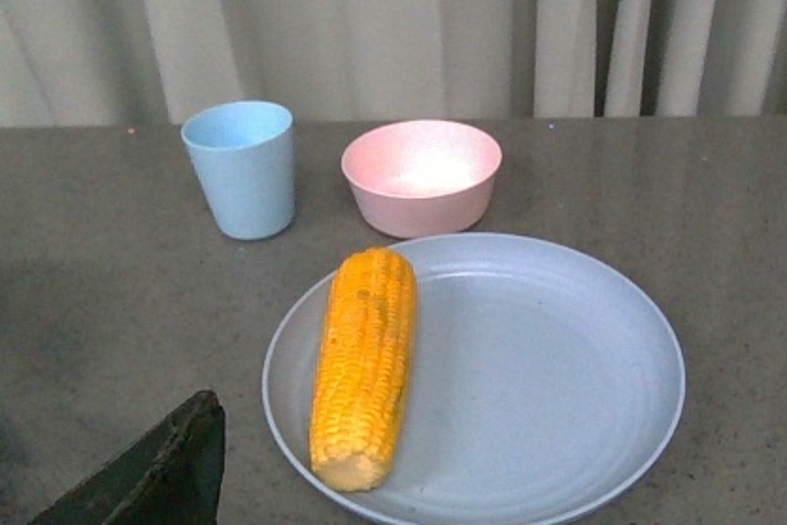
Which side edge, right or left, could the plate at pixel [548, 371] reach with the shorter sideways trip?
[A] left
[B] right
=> [B] right
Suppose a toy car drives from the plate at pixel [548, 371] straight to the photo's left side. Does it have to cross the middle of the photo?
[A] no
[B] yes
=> [B] yes
